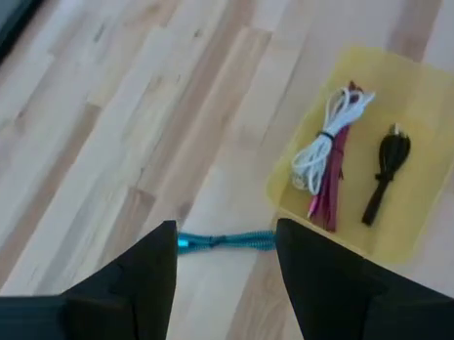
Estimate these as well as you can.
The forward distance from the fingertips along the gripper's pointing direction to the tray @ x=447, y=88 is 8.2 inches.
The lateral offset of the tray @ x=447, y=88 from the gripper fingertips is 8.8 inches right.
In the camera picture, the jaws need to travel toward the tray @ x=447, y=88 by going up.
